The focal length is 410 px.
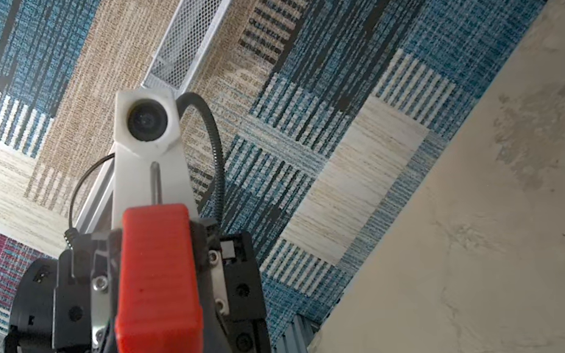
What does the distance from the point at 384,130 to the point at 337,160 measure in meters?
0.080

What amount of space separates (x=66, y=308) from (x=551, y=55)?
0.542 m

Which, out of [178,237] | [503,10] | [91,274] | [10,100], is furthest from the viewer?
[503,10]

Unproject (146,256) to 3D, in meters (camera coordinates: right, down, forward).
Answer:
(-0.038, 0.021, 0.109)

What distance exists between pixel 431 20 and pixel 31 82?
1.873 feet

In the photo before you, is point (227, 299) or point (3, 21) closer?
point (227, 299)

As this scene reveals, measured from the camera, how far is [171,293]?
0.101m

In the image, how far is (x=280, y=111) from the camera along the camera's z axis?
617 millimetres

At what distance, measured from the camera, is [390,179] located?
68.1cm

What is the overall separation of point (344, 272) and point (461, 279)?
0.887ft

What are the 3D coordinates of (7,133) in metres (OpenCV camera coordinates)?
(-0.414, -0.060, 0.557)

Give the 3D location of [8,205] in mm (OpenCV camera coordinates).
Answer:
(-436, 43, 593)

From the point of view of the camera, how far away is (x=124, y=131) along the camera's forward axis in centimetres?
20.7

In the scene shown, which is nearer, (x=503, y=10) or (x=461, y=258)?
(x=461, y=258)

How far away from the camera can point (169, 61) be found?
0.502 m

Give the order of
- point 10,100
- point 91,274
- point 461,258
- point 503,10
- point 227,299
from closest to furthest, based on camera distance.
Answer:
point 91,274, point 227,299, point 461,258, point 10,100, point 503,10

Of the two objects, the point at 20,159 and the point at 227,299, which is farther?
the point at 20,159

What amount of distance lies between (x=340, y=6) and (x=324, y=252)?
361mm

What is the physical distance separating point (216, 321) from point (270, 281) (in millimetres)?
565

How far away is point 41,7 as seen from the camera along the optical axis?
0.509 meters

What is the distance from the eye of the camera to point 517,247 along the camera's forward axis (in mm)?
438

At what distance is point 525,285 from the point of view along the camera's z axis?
414mm

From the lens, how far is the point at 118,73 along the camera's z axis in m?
0.556
